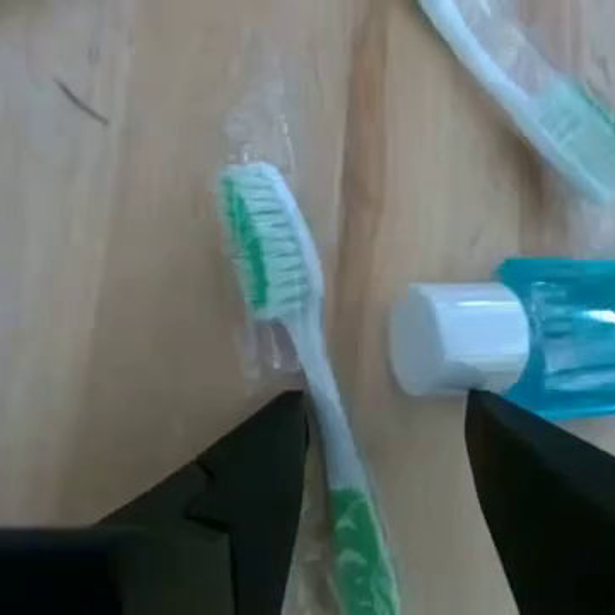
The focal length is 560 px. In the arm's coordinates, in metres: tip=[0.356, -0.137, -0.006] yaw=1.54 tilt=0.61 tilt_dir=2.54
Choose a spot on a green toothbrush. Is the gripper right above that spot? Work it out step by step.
Green toothbrush: pixel (292, 325)
Where the gripper would land: (382, 410)
Offset right in the picture ≈ -0.021 m
Offset up in the picture ≈ 0.015 m
Picture right, in the arm's axes = (cos(yaw), sin(yaw)) = (cos(1.54), sin(1.54)) = (0.031, 1.000)
Picture up, in the arm's axes = (-sin(yaw), cos(yaw)) = (-1.000, 0.031)
Move = offset right · picture right + offset up · picture up = -0.021 · (0.031, 1.000) + 0.015 · (-1.000, 0.031) = (-0.016, -0.021) m
New position = tip + move = (0.356, -0.137) + (-0.016, -0.021) = (0.340, -0.158) m
Distance to move = √((-0.016)² + (-0.021)²) = 0.026 m
Lined up (within 0.02 m)? 0.026 ≥ 0.02, so no
